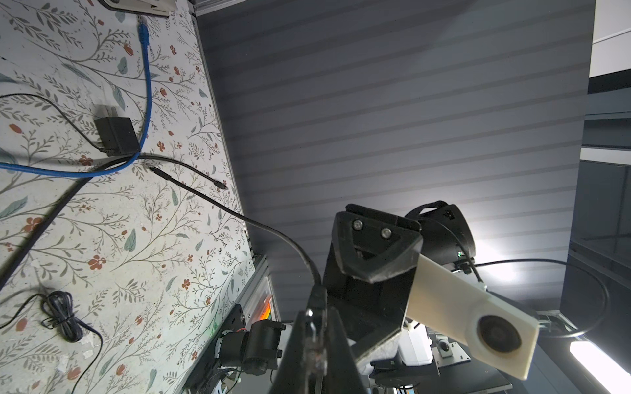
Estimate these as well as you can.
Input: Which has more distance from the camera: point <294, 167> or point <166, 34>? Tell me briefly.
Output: Comparing point <294, 167> and point <166, 34>, the more distant object is point <294, 167>.
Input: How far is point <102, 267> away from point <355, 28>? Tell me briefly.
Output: The Euclidean distance from point <102, 267> to point <355, 28> measures 69.0 cm.
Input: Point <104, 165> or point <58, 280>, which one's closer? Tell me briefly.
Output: Between point <58, 280> and point <104, 165>, the one closer to the camera is point <58, 280>.
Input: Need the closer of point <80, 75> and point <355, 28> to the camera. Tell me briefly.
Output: Of point <80, 75> and point <355, 28>, the one in front from the camera's view is point <80, 75>.
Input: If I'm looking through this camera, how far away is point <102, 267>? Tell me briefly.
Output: Point <102, 267> has a depth from the camera of 29.6 cm.
